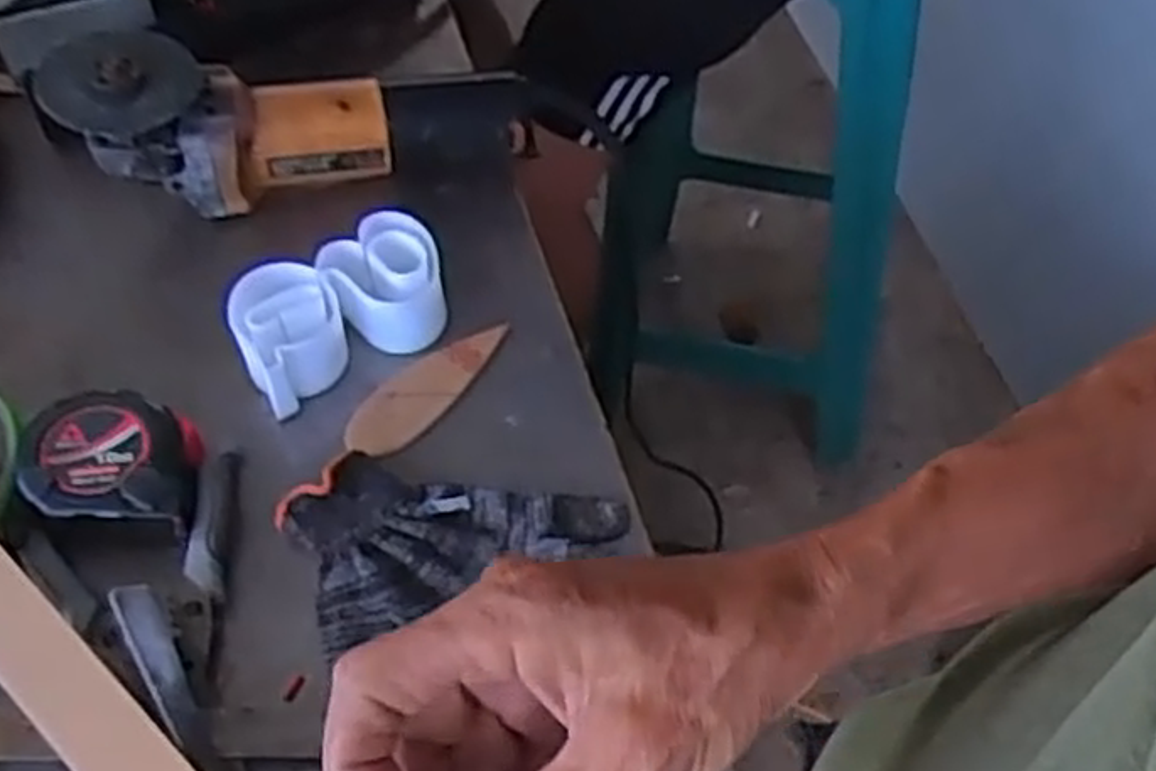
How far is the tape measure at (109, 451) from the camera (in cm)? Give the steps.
Edge pixels: (17, 460), (204, 460)
Actual span ≈ 9.7 cm
Span in the image = 204 − 17 = 187 px
Focal length ≈ 1180 px
Distance from the camera = focal length × actual span / span in the image = 1180 × 9.7 / 187 = 61.2 cm
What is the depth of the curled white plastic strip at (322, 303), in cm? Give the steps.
Edge pixels: (240, 356), (440, 257)
Actual span ≈ 12.7 cm
Span in the image = √((440 − 240)² + (356 − 257)²) = 223 px
Distance from the camera = focal length × actual span / span in the image = 1180 × 12.7 / 223 = 67.2 cm
